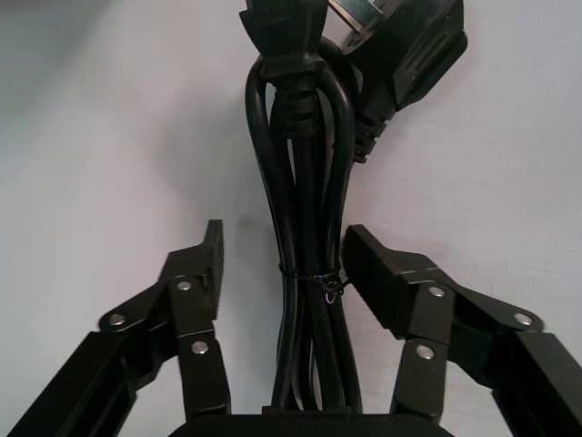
depth of the surface at <553, 292>
Answer in centimeters. Just the number.

15.8

depth of the surface at <426, 231>
Answer in centimeters. Just the number.

16.2

depth of the surface at <341, 205>
Answer in centimeters. Just the number.

14.0

depth of the surface at <108, 164>
Answer in centimeters. Just the number.

18.4

depth of the surface at <502, 269>
Answer in centimeters. Just the number.

16.0

